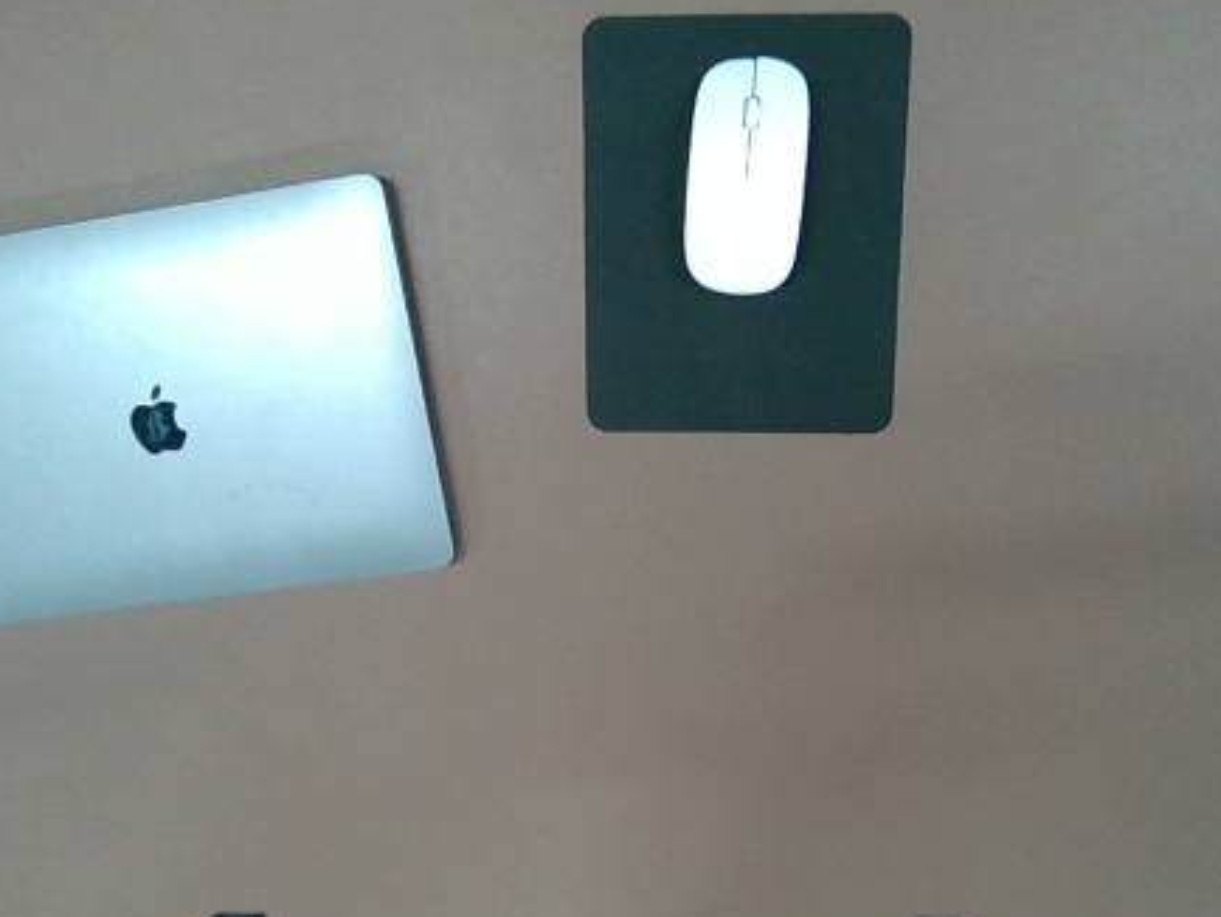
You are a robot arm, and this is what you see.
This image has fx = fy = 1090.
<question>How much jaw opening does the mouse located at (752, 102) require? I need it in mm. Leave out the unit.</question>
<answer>57</answer>
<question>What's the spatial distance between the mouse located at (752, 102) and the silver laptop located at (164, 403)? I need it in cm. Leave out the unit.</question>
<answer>35.1</answer>
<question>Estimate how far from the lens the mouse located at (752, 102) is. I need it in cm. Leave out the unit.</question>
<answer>53.2</answer>
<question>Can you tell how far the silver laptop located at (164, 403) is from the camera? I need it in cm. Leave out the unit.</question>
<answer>59.5</answer>
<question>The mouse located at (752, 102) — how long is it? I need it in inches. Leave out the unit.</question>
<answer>4.5</answer>
